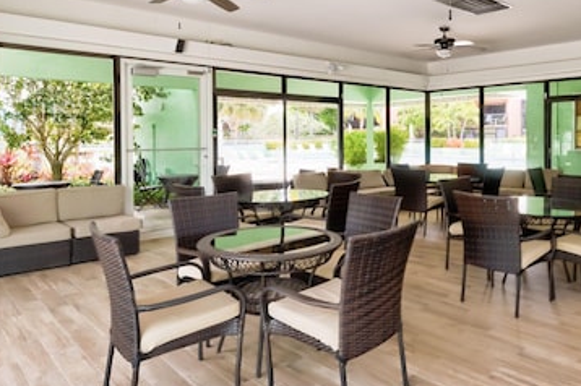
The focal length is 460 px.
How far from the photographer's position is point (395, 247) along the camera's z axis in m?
2.18

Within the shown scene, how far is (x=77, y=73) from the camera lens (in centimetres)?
626

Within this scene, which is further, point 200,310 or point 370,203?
point 370,203

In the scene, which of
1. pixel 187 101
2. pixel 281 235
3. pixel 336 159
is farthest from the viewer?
pixel 336 159

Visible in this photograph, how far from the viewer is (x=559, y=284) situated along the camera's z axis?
12.8ft

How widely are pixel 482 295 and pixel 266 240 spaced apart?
1.95m

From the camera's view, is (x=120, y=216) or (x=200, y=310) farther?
(x=120, y=216)

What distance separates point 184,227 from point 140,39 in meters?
3.66

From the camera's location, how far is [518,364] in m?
2.62

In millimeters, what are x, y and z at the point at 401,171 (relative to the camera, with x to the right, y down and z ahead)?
(1497, -295, 5999)

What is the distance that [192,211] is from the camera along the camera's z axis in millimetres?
3553

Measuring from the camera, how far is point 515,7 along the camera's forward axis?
513cm

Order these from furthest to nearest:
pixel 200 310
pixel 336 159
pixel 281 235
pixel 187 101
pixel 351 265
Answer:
pixel 336 159, pixel 187 101, pixel 281 235, pixel 200 310, pixel 351 265

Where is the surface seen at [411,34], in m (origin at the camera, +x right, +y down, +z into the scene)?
(1.92, -2.51, 6.91)

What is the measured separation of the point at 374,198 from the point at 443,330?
1021mm

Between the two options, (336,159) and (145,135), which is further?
(336,159)

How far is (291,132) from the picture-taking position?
800 centimetres

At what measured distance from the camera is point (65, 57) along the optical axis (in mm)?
6128

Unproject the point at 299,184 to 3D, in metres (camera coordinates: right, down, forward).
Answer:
(0.20, -0.17, 7.67)

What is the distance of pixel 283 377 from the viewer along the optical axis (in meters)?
2.76

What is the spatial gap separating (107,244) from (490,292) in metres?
2.97

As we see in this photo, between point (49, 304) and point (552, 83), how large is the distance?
25.4 ft

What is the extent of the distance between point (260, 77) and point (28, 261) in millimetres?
3933
